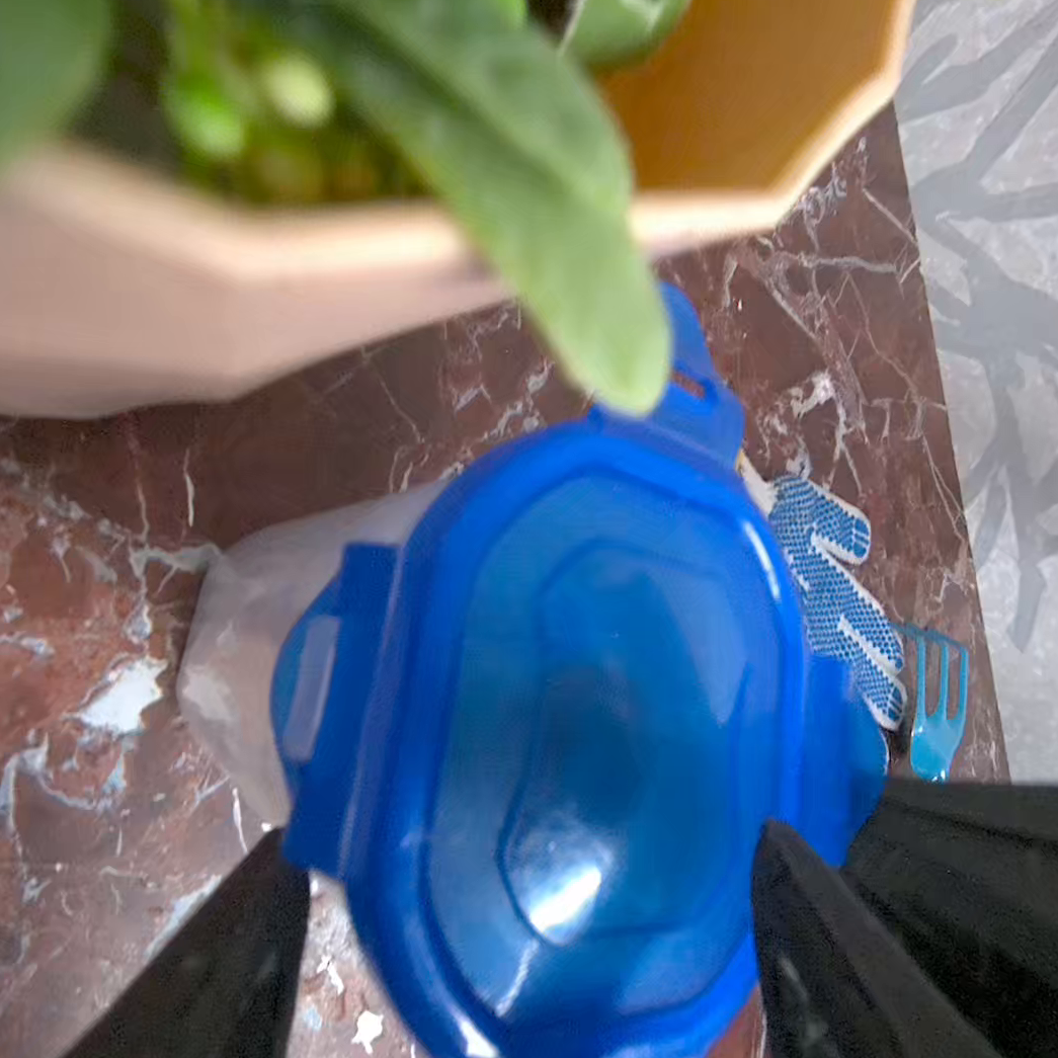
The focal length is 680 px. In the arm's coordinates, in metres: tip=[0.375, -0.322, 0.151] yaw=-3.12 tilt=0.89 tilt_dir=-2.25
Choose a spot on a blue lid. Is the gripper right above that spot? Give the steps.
Blue lid: at (569, 710)
Where the gripper would land: (525, 860)
Error right in the picture ~ 0.002 m
Error up in the picture ~ 0.020 m
Picture right, in the arm's axes = (cos(yaw), sin(yaw)) = (cos(-3.12), sin(-3.12)) = (-1.000, -0.022)
Picture up, in the arm's axes = (-sin(yaw), cos(yaw)) = (0.022, -1.000)
Move = error right * picture right + error up * picture up = 0.002 * (-1.000, -0.022) + 0.020 * (0.022, -1.000) = (-0.002, -0.020) m
Target = tip + move = (0.375, -0.322) + (-0.002, -0.020) = (0.373, -0.342) m
Distance to move = sqrt((-0.002)**2 + (-0.020)**2) = 0.02010 m
Lined up (within 0.02 m)? 0.02010 >= 0.02, so no
